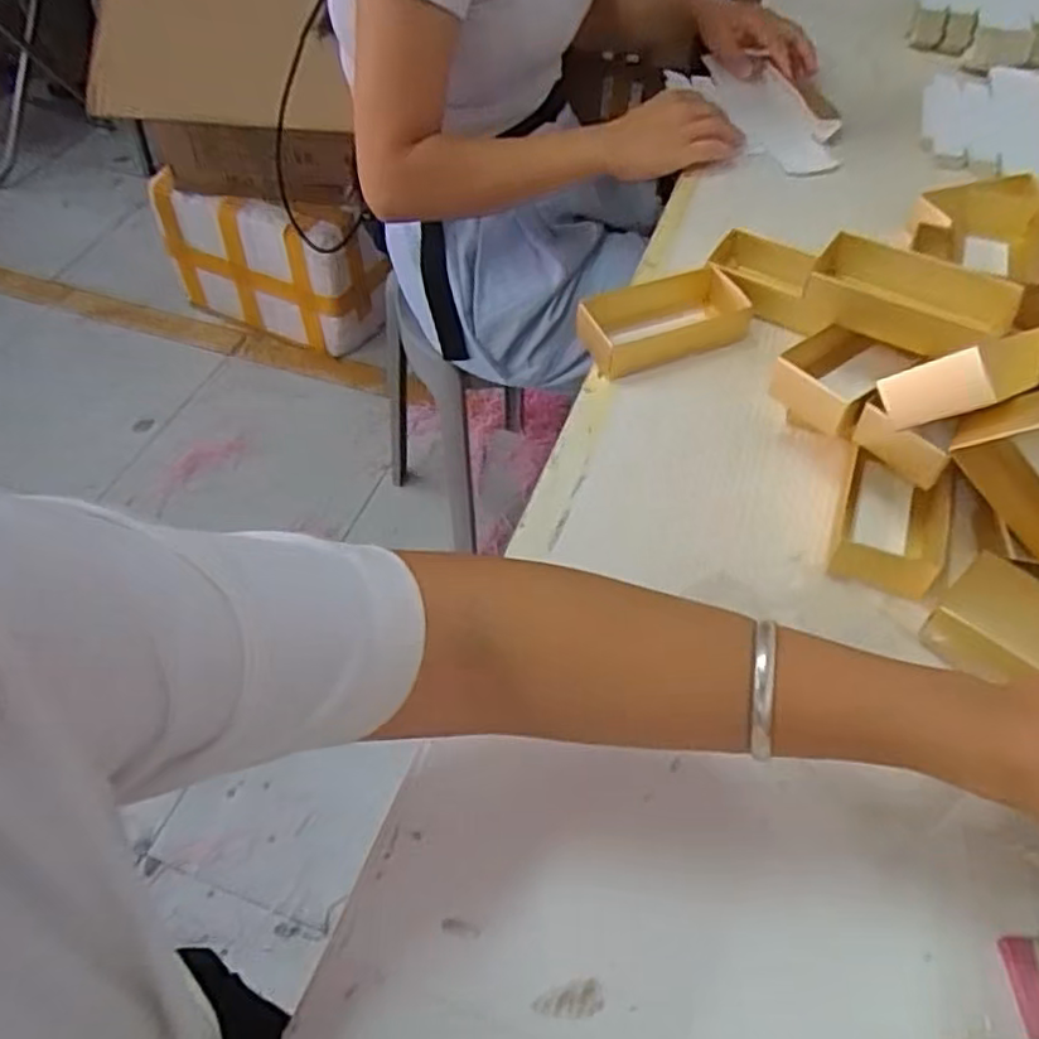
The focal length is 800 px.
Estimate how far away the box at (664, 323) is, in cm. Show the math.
Edges: (583, 345), (745, 295)
True size ≈ 12.7 cm
Size in pixels = √((745 − 583)² + (345 − 295)²) = 170 px
Depth = focal length × true size / size in pixels = 800 × 12.7 / 170 = 59.8 cm
